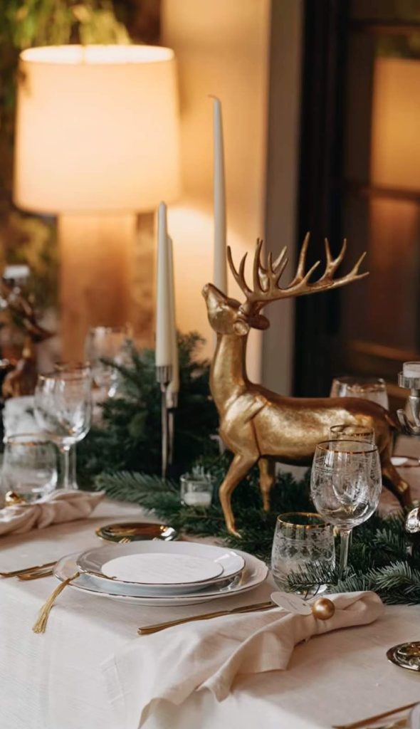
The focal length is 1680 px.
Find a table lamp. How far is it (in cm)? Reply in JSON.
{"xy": [95, 165], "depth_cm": 402.6}
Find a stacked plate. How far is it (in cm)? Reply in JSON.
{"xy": [161, 572], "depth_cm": 205.9}
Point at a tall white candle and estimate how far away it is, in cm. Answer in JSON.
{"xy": [218, 201], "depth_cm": 239.8}
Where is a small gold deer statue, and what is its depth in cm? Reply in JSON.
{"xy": [266, 408], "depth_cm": 223.1}
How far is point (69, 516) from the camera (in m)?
2.341
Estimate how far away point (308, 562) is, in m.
2.019
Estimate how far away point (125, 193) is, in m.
4.043
